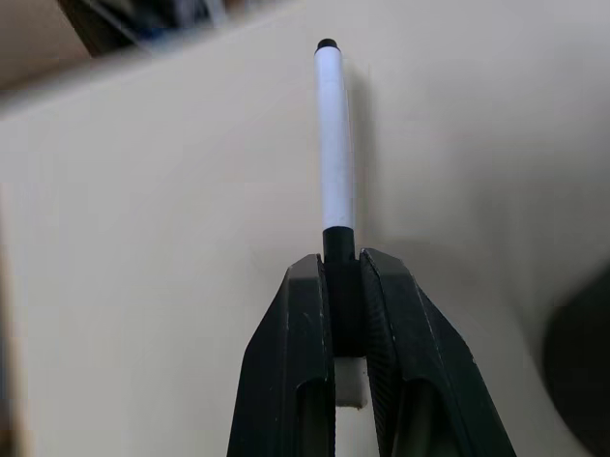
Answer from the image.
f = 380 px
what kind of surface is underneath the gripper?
it's a plain, pale, smooth-looking flat surface.

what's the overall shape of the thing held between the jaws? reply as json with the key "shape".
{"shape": "cylinder"}

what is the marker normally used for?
it's normally used for writing or drawing.

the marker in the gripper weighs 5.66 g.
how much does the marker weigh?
5.66 g

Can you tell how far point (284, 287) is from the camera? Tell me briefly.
From the lens, point (284, 287) is about 7.8 centimetres away.

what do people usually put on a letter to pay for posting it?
a postage stamp

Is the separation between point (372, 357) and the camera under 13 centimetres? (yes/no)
Yes

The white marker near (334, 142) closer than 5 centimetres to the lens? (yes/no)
No

